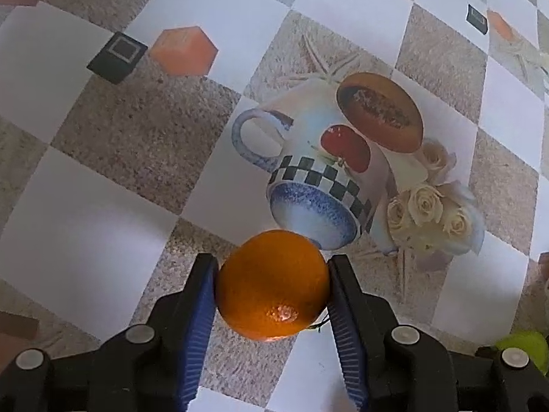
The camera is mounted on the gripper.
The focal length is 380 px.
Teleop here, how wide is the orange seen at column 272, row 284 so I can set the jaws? My estimate is 0.035 metres.
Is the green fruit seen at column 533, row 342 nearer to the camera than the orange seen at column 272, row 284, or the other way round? The orange is in front.
